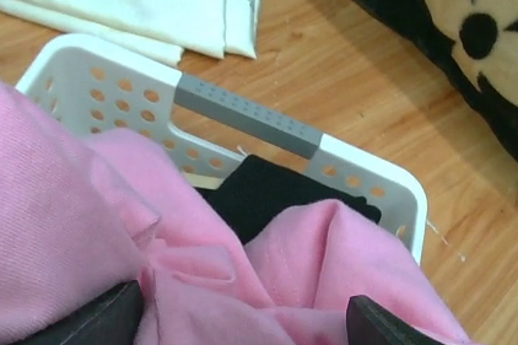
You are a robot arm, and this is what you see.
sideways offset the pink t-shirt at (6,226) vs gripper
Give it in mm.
50mm to the left.
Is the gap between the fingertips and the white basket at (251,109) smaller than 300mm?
Yep.
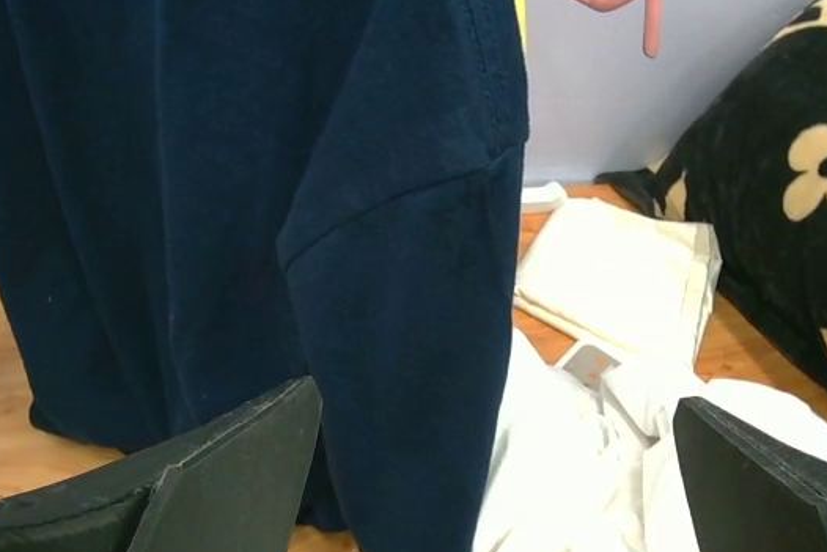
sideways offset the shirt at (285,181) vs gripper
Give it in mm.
81mm to the left.
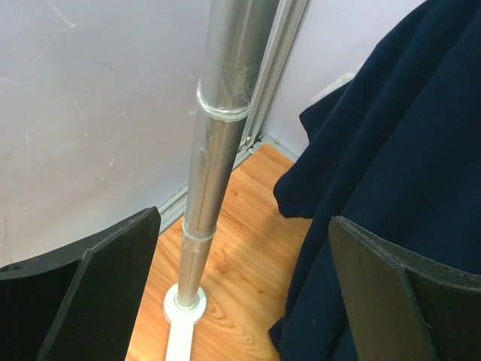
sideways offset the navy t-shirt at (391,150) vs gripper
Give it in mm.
112mm to the right.
